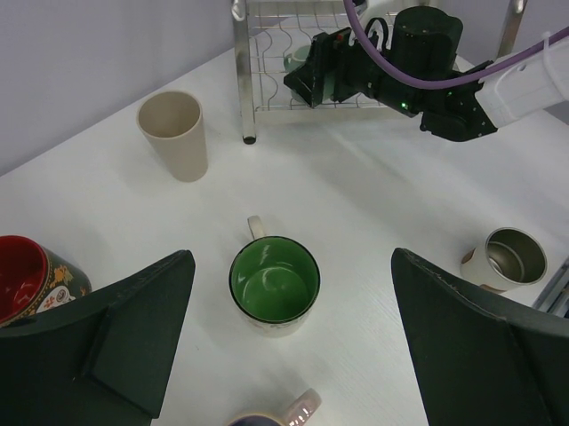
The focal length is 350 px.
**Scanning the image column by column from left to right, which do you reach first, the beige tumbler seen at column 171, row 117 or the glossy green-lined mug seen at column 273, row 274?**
the beige tumbler

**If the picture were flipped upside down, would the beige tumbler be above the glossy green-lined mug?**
no

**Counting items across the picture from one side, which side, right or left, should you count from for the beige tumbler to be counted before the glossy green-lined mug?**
left

